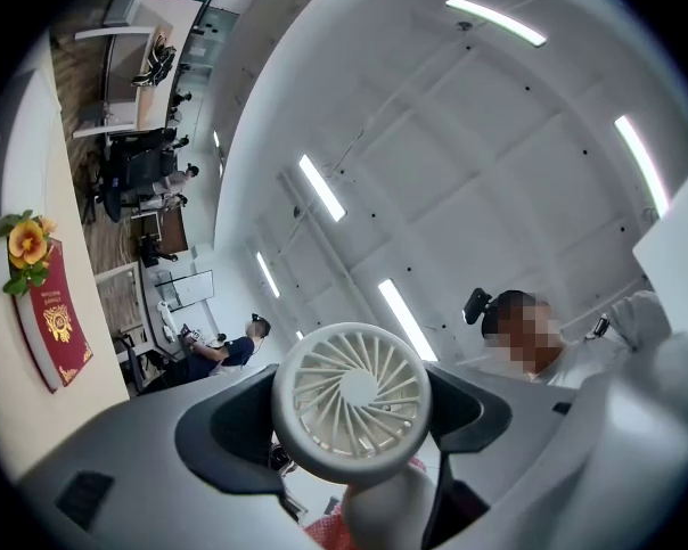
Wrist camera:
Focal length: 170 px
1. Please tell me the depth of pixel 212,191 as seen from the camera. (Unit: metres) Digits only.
4.93
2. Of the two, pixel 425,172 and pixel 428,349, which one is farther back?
pixel 425,172
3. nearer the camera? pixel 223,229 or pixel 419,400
pixel 419,400
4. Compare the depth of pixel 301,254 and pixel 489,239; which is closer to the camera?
pixel 489,239
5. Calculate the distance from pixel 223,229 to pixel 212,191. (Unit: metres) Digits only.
2.34
